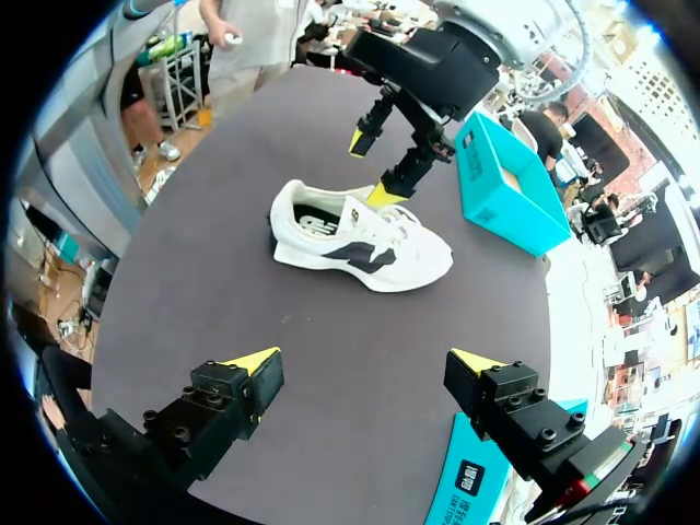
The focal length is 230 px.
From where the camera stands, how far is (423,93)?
0.132 metres

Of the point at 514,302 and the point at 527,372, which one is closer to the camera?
the point at 527,372

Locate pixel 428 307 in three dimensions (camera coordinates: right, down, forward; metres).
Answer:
(0.106, 0.066, 0.376)

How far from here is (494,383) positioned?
63 millimetres

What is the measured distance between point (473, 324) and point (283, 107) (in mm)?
687

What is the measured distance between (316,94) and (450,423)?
877 mm

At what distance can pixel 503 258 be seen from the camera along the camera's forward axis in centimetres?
48.7

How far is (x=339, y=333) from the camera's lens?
1.046 ft

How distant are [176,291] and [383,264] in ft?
1.047

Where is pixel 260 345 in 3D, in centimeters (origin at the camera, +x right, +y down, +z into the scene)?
(-14.3, 10.4, 27.9)

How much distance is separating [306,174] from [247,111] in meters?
0.308

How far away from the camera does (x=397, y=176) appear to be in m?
0.185

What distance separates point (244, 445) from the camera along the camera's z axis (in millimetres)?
213

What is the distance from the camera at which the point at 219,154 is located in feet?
1.214

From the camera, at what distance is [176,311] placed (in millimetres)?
252

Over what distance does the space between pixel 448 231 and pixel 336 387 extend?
0.367 metres

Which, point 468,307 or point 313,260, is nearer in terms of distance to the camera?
point 313,260

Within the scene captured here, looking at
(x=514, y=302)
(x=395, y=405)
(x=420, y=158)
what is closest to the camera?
(x=420, y=158)

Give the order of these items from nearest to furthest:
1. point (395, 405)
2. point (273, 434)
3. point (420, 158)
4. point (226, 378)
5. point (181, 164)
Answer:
point (226, 378) < point (420, 158) < point (273, 434) < point (395, 405) < point (181, 164)

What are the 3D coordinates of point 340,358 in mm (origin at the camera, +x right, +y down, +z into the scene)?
(-35, 125, 306)

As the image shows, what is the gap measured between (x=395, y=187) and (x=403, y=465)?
38.6 centimetres

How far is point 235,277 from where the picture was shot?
302mm

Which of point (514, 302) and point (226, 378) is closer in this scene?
point (226, 378)
